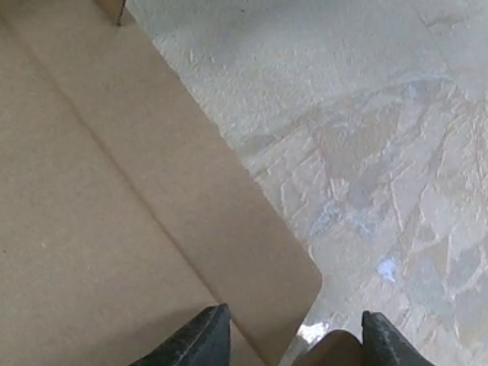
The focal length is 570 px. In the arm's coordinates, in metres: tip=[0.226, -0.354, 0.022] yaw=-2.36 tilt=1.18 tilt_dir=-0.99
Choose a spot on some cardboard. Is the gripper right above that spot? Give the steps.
Cardboard: at (51, 204)
Going straight down, the gripper lands at: (273, 330)
Gap right in the image ≈ -0.061 m
Gap up in the image ≈ 0.028 m
Image right, in the arm's axes = (cos(yaw), sin(yaw)) = (cos(-2.36), sin(-2.36)) = (-0.710, -0.704)
Image up, in the arm's axes = (-sin(yaw), cos(yaw)) = (0.704, -0.710)
Move = gap right * image right + gap up * image up = -0.061 * (-0.710, -0.704) + 0.028 * (0.704, -0.710) = (0.063, 0.023) m
Target = tip + move = (0.226, -0.354) + (0.063, 0.023) = (0.289, -0.331) m
Distance to move = sqrt(0.063^2 + 0.023^2) = 0.067 m
Lined up (within 0.02 m)? 0.067 >= 0.02, so no
